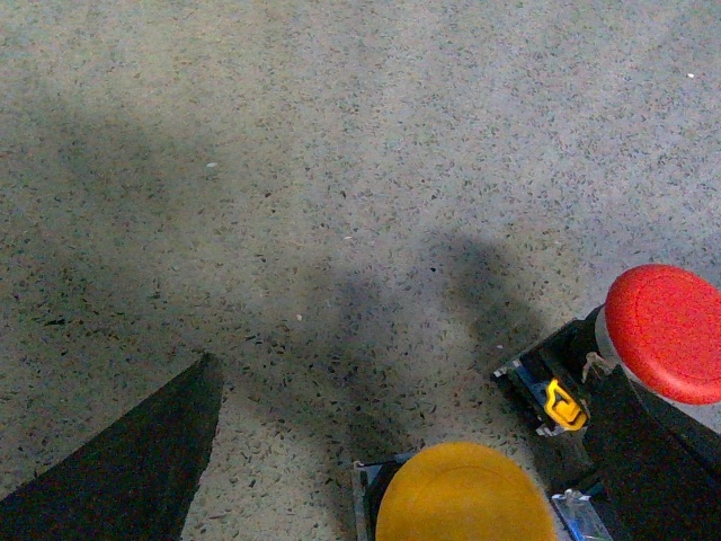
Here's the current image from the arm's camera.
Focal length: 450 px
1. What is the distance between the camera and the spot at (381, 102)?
It's about 244 mm away.
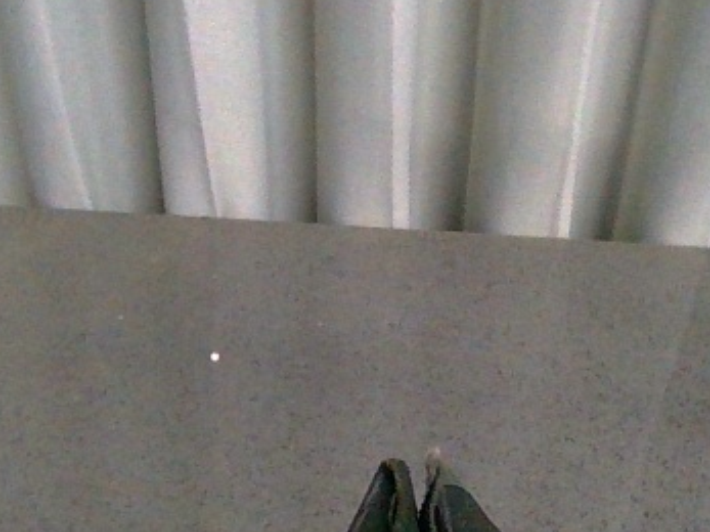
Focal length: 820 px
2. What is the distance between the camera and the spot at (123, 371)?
It's about 521 mm away.
